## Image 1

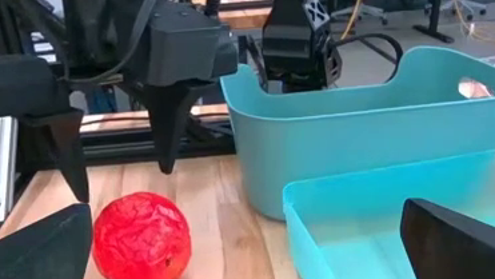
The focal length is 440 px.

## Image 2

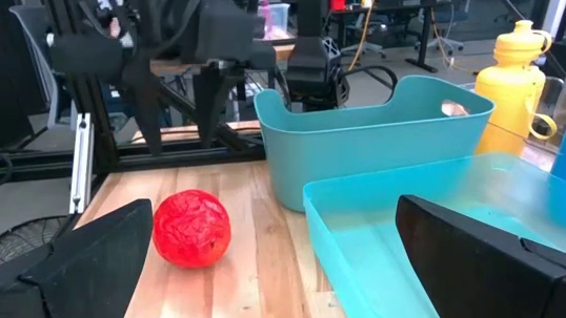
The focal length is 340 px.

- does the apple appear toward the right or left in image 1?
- Left.
